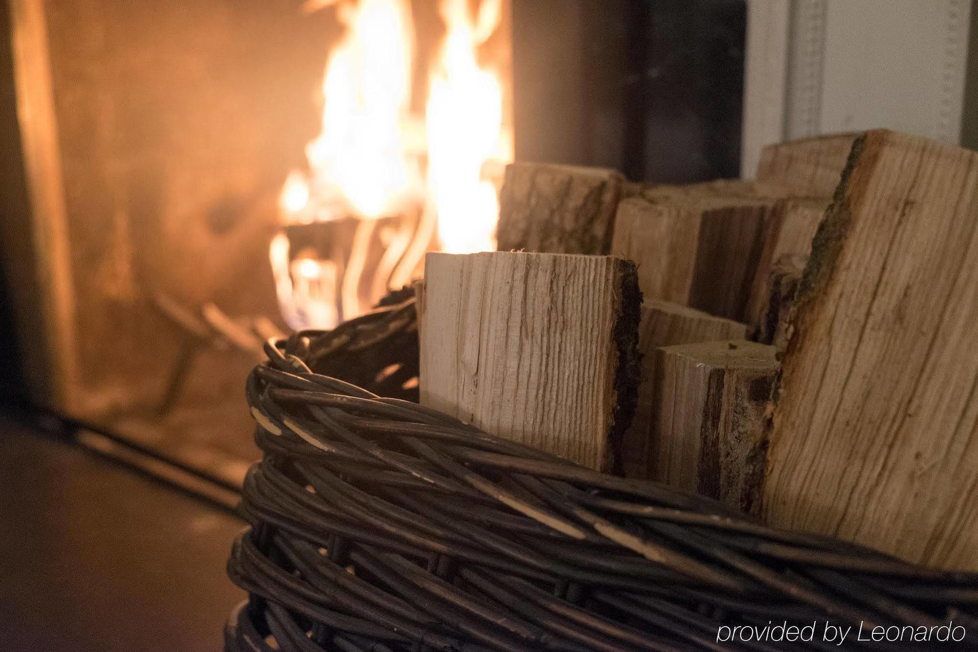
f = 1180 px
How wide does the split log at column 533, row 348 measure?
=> It measures about 9.6 centimetres.
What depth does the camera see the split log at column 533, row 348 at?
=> It's roughly 56.6 centimetres from the lens.
